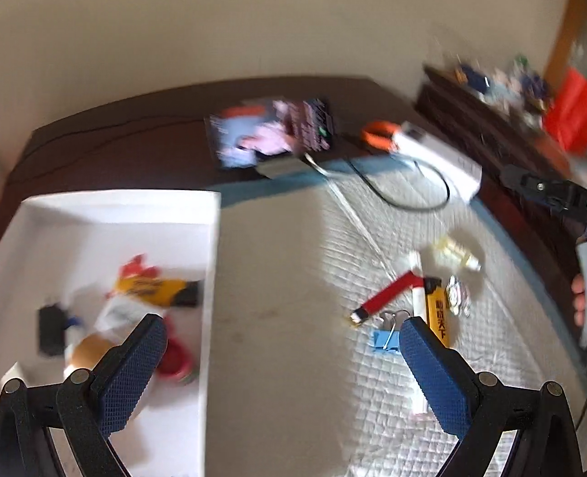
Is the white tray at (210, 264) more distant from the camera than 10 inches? No.
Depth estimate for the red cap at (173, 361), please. Roughly 6.2 inches.
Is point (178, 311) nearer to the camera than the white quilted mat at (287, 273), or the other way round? Point (178, 311).
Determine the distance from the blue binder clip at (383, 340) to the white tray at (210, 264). Roughly 6.1 inches.
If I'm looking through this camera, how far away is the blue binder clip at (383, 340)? Roughly 8.6 inches.
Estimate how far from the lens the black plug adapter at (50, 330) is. Roughly 6.3 inches.
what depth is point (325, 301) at Roughly 9.4 inches.
